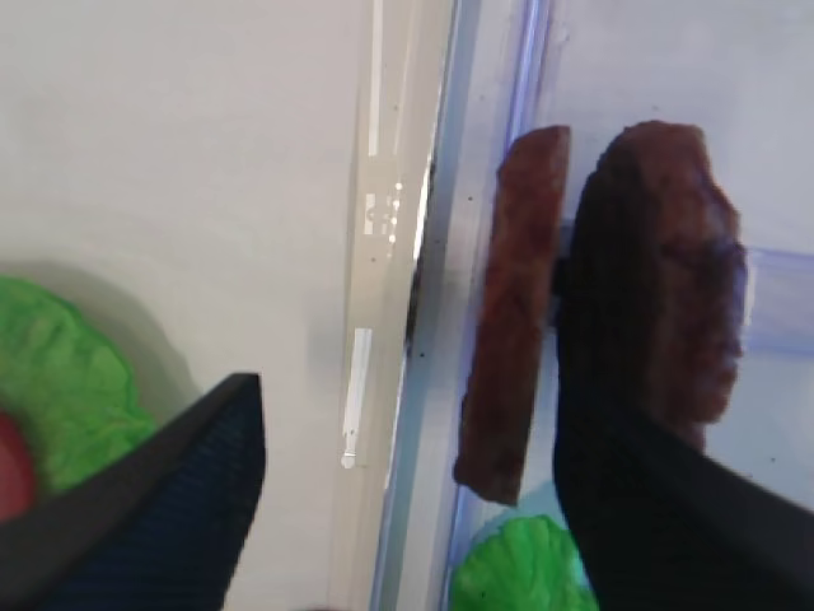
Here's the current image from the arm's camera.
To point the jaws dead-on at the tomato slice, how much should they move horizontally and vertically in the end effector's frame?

0.117 m left, then 0.056 m down

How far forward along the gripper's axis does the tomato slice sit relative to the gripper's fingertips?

0.049 m

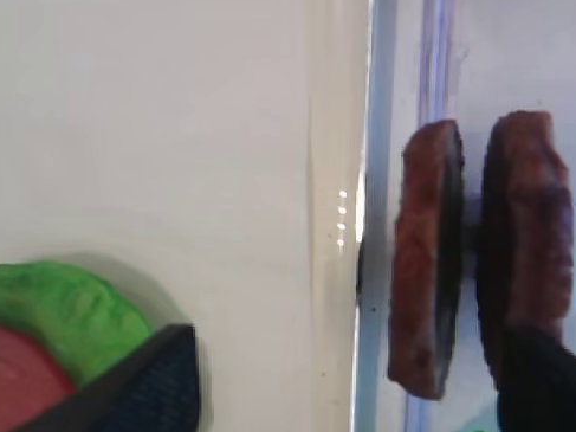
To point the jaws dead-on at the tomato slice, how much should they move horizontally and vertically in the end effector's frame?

0.131 m left, then 0.068 m down

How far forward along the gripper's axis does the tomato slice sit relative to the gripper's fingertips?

0.091 m

